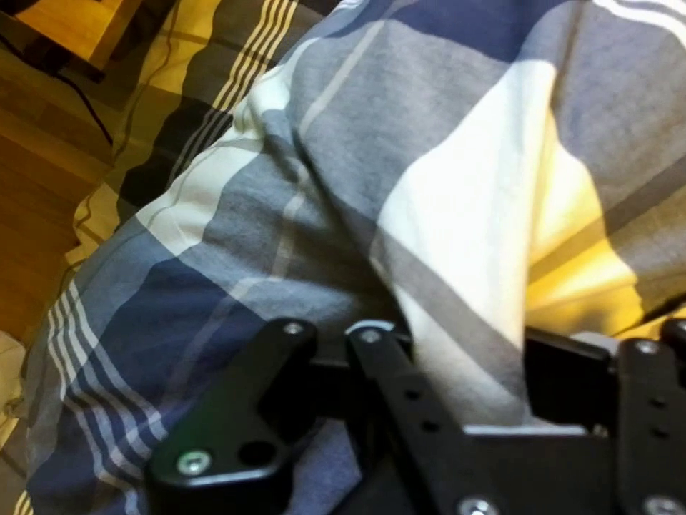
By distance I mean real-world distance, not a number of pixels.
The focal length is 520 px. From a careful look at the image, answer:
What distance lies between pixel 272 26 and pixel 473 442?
627 mm

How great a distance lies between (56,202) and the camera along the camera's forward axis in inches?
50.57

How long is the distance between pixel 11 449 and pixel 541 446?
2.480 feet

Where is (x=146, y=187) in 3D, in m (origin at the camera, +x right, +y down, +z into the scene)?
(-0.239, -0.086, 0.636)

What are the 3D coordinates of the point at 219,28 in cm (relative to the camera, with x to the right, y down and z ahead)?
(-15.1, -27.9, 64.1)

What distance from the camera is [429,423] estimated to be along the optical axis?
89 millimetres

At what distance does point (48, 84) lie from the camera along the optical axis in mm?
1276

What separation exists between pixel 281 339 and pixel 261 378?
0.052ft

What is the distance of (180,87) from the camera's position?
65.3 centimetres

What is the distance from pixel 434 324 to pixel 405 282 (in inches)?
0.53

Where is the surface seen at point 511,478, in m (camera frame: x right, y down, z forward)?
(0.027, 0.036, 0.084)

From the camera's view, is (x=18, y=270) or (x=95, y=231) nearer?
(x=95, y=231)

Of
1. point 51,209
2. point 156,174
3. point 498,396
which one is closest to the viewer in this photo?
point 498,396

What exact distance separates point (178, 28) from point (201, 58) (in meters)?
0.067

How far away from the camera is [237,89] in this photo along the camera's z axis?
2.052 ft

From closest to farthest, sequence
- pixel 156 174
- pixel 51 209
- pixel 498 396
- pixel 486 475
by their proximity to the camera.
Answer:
pixel 486 475, pixel 498 396, pixel 156 174, pixel 51 209

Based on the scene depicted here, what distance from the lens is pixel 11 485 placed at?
656mm

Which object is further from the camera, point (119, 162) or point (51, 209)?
point (51, 209)

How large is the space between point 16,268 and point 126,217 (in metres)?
0.846

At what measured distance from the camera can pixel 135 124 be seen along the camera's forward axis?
0.694 m

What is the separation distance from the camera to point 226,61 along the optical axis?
632 millimetres

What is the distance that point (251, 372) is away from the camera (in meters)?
0.110

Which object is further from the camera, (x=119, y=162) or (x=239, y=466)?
(x=119, y=162)
